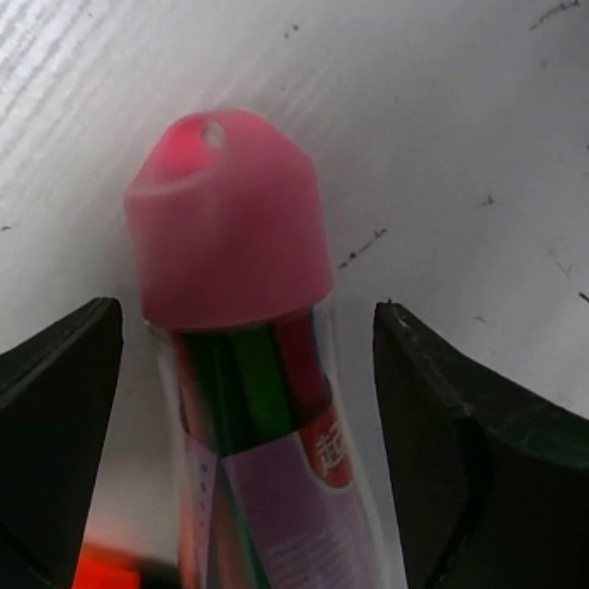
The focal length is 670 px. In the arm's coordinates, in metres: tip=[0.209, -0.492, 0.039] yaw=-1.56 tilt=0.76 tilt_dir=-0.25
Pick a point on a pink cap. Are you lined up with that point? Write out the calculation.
Pink cap: pixel (222, 201)
Going straight down, the gripper lands at: (244, 316)
Error right in the image ≈ -0.008 m
Error up in the image ≈ 0.027 m
Image right, in the arm's axes = (cos(yaw), sin(yaw)) = (cos(-1.56), sin(-1.56)) = (0.011, -1.000)
Image up, in the arm's axes = (-sin(yaw), cos(yaw)) = (1.000, 0.011)
Move = error right * image right + error up * image up = -0.008 * (0.011, -1.000) + 0.027 * (1.000, 0.011) = (0.027, 0.008) m
New position = tip + move = (0.209, -0.492) + (0.027, 0.008) = (0.236, -0.484) m
Distance to move = sqrt(0.027^2 + 0.008^2) = 0.028 m
Lined up (within 0.02 m)? 0.028 >= 0.02, so no
